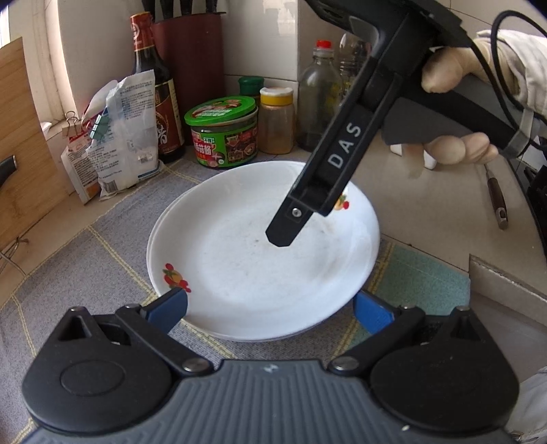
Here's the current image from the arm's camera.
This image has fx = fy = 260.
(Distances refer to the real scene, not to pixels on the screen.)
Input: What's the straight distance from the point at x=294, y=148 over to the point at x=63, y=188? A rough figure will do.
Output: 40 centimetres
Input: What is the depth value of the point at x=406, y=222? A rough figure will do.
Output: 27 centimetres
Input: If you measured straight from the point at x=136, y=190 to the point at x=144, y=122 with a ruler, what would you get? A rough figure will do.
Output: 10 centimetres
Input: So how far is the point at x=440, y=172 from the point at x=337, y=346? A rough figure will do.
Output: 36 centimetres
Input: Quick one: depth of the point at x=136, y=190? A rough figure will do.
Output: 32 centimetres
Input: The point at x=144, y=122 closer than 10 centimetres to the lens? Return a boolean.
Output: false
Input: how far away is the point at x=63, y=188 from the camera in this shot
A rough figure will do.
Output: 32 centimetres
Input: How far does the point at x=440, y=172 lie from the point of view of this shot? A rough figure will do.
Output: 36 centimetres
